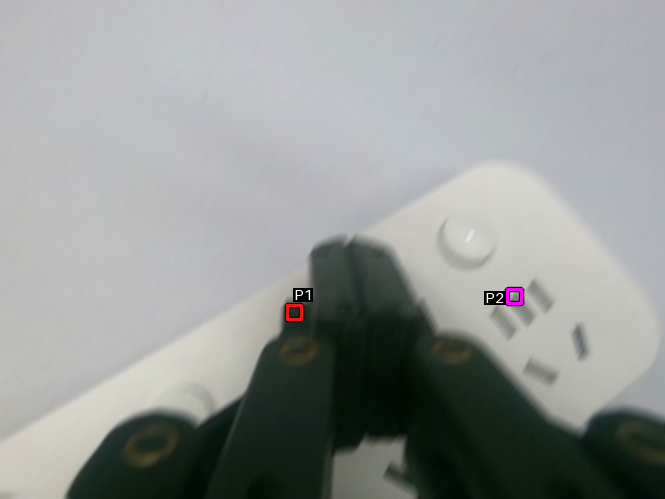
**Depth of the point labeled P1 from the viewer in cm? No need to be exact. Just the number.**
9

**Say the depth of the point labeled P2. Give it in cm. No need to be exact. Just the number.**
12

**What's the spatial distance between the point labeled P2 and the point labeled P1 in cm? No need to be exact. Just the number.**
6

